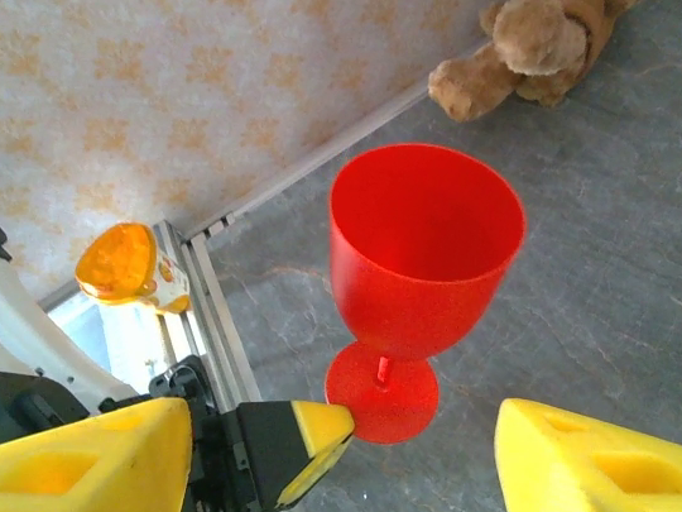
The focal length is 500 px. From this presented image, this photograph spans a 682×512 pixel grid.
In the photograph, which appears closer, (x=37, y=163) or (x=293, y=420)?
(x=293, y=420)

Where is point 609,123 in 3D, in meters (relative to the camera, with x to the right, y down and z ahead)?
(0.290, -0.143, 0.523)

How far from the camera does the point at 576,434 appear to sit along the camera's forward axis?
3.00 inches

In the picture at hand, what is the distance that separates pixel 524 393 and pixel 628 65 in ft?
1.271

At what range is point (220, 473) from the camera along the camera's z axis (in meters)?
0.285

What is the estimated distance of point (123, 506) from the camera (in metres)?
0.069

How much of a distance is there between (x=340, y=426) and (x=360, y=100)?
1.653ft

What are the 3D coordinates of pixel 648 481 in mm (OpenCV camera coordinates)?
(45, 33, 72)

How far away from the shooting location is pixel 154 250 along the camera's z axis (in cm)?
54.7

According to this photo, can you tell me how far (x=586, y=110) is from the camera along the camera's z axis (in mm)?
538

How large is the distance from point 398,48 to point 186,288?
417mm

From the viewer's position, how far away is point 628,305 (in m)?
0.443

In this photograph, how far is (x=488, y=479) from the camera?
0.426m

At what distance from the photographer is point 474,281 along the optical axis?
0.605 ft

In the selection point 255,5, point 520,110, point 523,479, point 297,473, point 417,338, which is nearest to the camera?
point 523,479

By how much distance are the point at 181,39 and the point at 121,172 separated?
186mm

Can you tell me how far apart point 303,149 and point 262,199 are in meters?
0.103

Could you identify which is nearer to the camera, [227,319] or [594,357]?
[594,357]

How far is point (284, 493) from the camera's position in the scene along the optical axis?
0.283 meters

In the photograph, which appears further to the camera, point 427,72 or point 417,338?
point 427,72

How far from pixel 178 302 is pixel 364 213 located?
42.5cm

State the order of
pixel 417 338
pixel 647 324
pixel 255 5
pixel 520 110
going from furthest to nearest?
1. pixel 520 110
2. pixel 255 5
3. pixel 647 324
4. pixel 417 338

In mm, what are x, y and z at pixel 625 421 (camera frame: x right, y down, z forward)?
(235, 136, 409)
